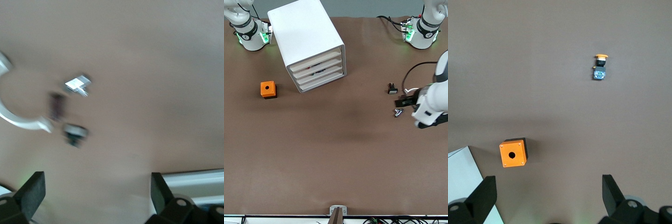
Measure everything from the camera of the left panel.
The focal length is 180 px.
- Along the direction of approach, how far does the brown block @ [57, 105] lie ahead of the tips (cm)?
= 25.8
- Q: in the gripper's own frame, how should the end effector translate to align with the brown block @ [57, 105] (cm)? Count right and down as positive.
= [-11.0, -5.9]
